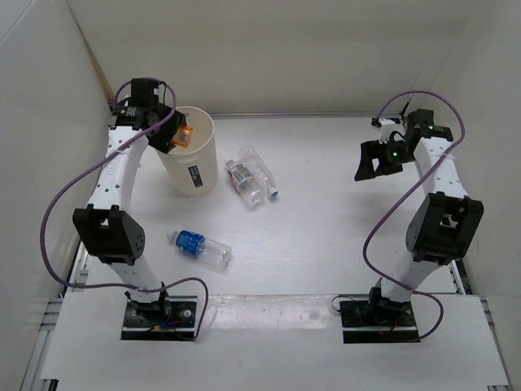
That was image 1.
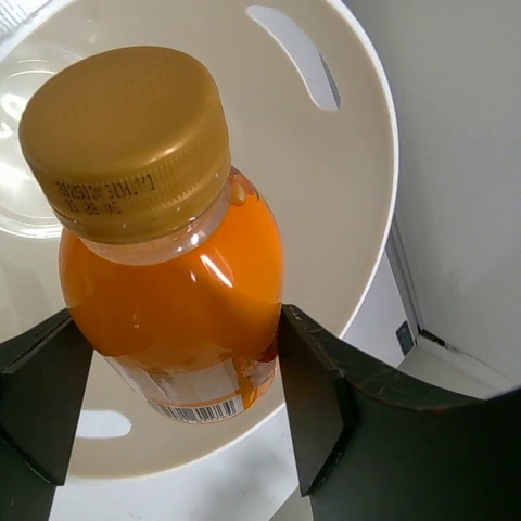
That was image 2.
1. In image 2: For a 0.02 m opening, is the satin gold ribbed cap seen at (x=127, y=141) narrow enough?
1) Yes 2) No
2) No
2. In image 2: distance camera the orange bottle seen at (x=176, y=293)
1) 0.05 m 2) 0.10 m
2) 0.10 m
